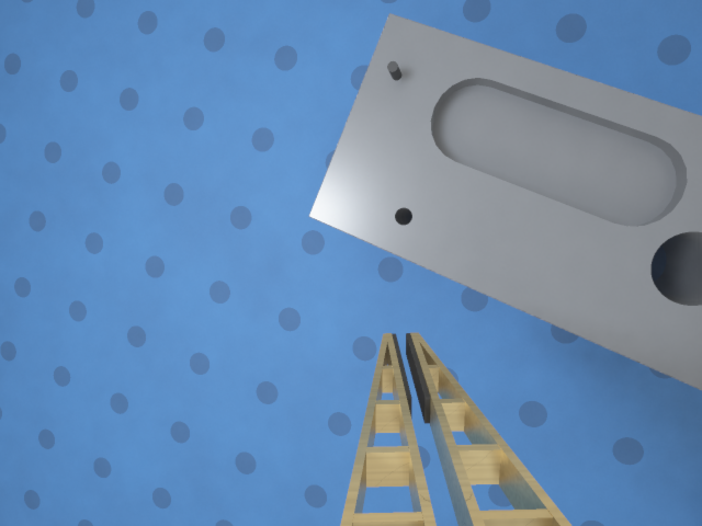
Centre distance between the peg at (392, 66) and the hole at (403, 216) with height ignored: 0.06 meters
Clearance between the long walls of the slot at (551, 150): 0.04 meters
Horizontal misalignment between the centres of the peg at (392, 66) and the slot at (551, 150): 0.08 meters
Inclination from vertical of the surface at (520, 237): 90 degrees
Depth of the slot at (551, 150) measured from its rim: 0.01 meters
